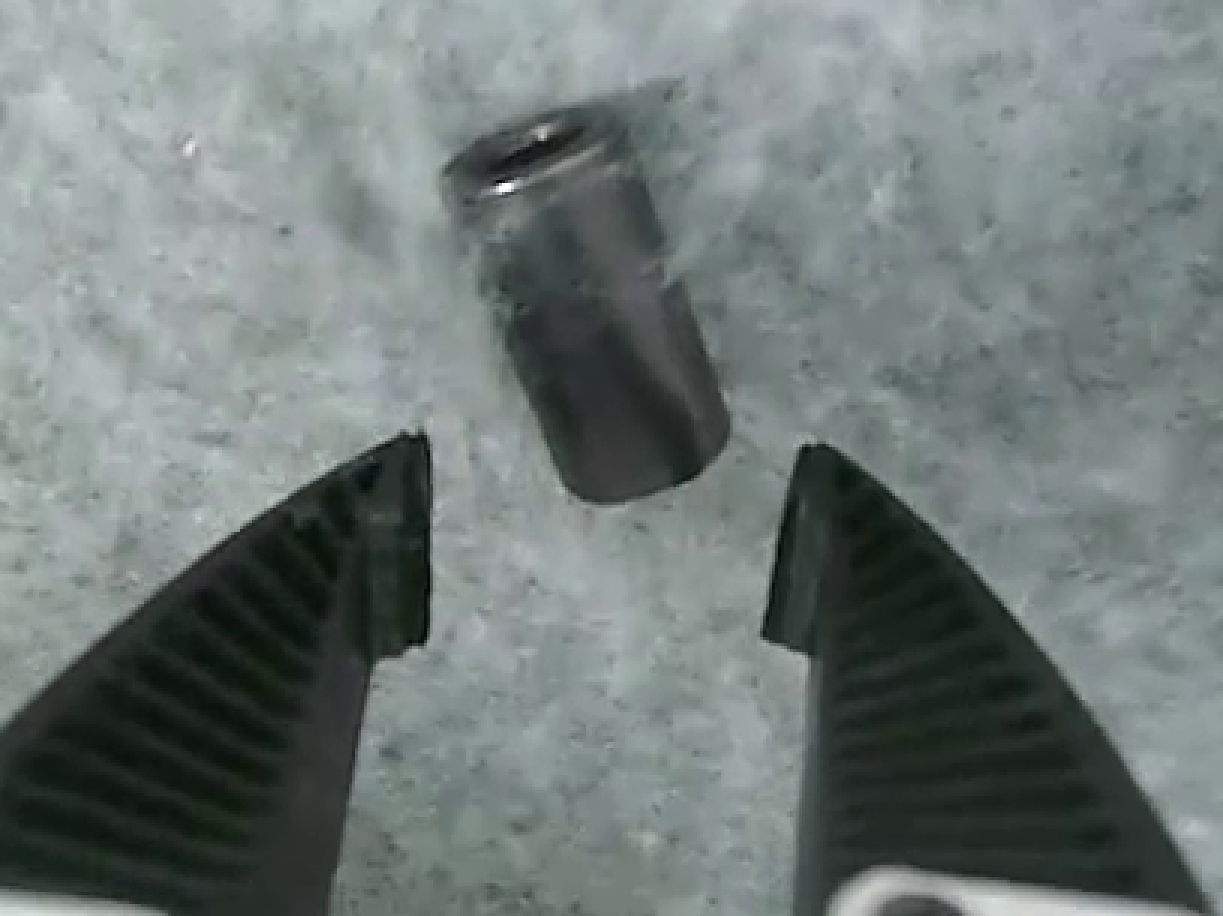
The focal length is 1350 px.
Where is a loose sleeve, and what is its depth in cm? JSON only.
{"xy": [584, 307], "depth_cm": 12.2}
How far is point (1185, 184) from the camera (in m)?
0.135
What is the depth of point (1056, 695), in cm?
9.6
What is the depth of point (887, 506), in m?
0.117
